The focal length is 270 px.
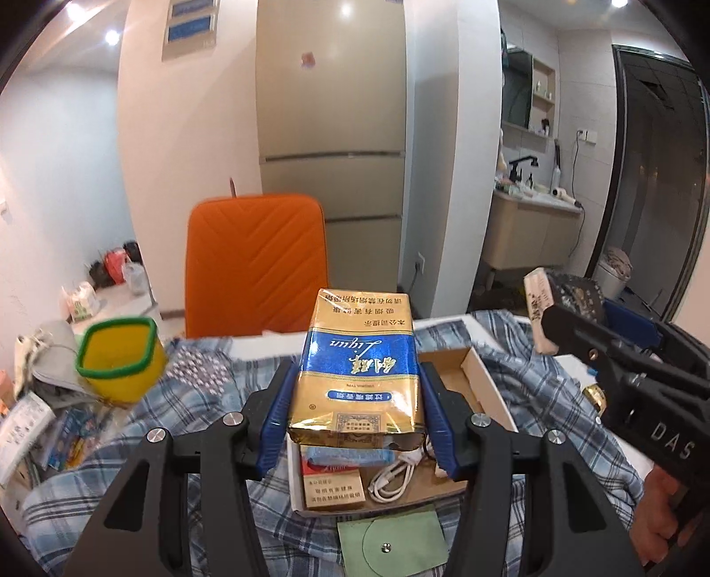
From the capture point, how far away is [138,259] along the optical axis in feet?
6.583

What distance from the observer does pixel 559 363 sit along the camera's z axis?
365 mm

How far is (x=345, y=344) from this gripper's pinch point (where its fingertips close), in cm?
1.4

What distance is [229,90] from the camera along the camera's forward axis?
3.159ft

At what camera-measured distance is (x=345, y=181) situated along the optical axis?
89.3 centimetres

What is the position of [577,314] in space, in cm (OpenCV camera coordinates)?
(10.3, 0.8, 9.5)

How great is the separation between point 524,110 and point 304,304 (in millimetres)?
1801

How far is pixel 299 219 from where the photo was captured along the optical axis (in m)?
0.536

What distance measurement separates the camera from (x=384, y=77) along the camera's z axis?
27.75 inches

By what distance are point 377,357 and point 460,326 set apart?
0.374m

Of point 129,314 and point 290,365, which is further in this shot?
point 129,314

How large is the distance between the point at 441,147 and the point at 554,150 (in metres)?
1.234

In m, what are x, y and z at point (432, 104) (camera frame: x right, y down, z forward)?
(0.377, -0.915, 1.027)

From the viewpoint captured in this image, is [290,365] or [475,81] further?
[475,81]

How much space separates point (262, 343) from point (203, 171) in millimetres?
1233

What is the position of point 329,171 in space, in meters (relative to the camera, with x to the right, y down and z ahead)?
(-0.085, -0.428, 0.862)

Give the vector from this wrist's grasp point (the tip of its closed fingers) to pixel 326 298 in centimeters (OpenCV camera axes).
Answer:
(-1.5, -3.4, 2.0)

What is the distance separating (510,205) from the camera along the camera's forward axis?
1134mm

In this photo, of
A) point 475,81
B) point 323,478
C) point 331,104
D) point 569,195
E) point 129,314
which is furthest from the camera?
point 129,314

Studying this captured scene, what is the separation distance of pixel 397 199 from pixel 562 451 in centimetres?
100.8

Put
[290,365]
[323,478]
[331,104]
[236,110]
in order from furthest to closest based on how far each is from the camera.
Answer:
[236,110] → [331,104] → [323,478] → [290,365]

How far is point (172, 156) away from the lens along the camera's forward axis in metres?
1.068

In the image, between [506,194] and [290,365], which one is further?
[506,194]

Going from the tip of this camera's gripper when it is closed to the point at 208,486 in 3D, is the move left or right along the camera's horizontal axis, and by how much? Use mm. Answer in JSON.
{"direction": "left", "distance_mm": 36}

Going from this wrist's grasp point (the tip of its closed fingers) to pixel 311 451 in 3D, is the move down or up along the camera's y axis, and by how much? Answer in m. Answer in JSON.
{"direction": "down", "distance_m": 0.109}

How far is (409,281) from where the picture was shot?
165.9cm

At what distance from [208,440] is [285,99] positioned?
37.13 inches
